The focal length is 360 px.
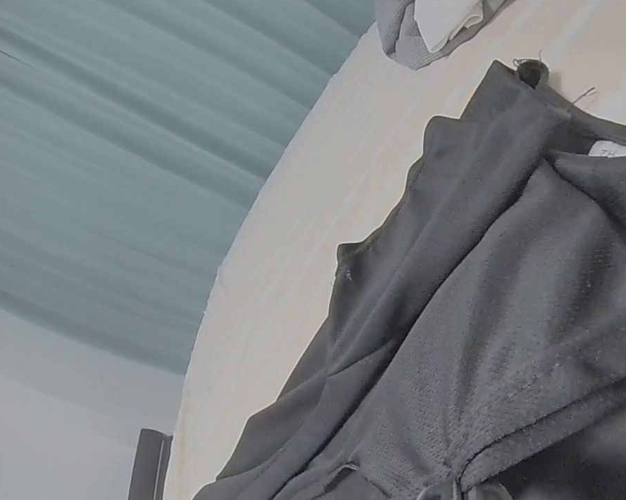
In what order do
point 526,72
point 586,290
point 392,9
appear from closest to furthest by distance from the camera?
1. point 586,290
2. point 526,72
3. point 392,9

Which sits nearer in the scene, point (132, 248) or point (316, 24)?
point (316, 24)

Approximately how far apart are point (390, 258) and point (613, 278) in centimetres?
14.3

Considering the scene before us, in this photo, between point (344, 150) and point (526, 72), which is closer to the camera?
point (526, 72)

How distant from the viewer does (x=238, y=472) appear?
0.319 m

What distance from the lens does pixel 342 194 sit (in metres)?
0.404

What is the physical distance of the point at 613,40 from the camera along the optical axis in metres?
0.131

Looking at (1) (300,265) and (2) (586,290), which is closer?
(2) (586,290)

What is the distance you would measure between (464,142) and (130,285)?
2323 mm

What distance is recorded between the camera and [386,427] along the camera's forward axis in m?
0.155

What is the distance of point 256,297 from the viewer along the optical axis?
59.8cm

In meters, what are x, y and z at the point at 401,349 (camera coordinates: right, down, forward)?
(0.042, 0.049, 0.171)

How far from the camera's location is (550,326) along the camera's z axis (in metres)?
0.091

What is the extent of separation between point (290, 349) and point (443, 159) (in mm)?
235

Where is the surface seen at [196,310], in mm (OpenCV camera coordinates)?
(-723, 350, 2287)

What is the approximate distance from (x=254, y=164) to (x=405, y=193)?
1607 millimetres

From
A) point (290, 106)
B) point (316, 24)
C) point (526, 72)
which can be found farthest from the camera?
point (290, 106)

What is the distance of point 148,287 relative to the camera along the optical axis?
7.176ft

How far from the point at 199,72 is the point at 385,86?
1.322 metres

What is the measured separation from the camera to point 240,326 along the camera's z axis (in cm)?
64.0

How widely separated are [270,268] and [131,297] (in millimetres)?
1962

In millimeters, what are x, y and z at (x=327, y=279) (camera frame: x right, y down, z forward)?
(12, 27, 335)

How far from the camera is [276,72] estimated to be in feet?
5.000
